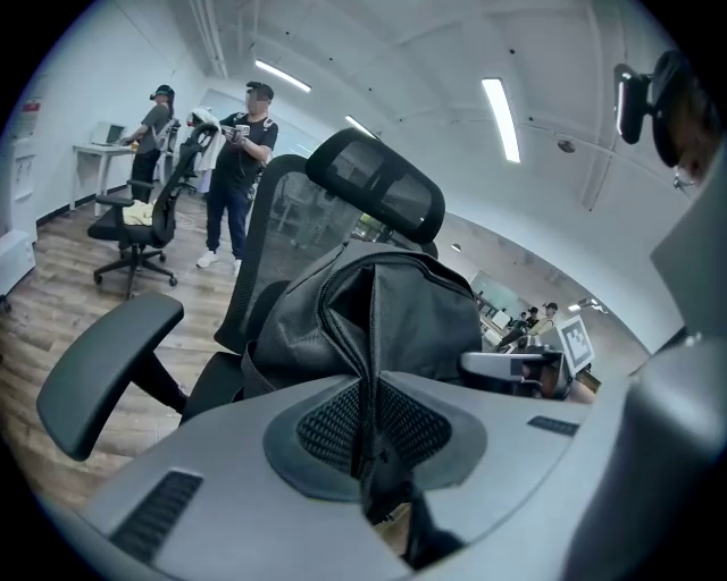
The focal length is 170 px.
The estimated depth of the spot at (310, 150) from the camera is 366 cm.
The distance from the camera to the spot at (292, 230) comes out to 38 cm.
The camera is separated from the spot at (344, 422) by 8 cm.
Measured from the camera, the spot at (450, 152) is 296 cm away.
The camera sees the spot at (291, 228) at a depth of 38 cm.
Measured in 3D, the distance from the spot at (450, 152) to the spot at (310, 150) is 345 cm.
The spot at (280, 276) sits 40 cm from the camera.
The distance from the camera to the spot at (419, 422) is 6 cm.
